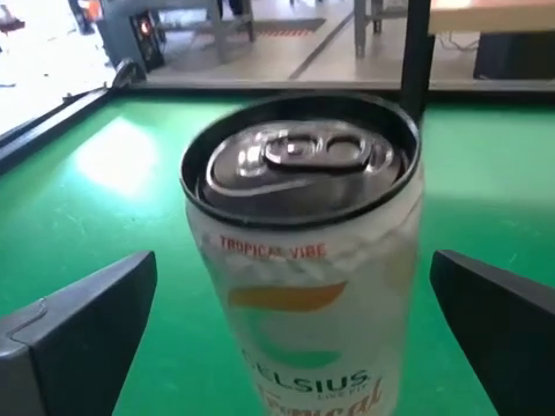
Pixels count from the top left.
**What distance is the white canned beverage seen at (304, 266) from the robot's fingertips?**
2.9 cm, roughly.

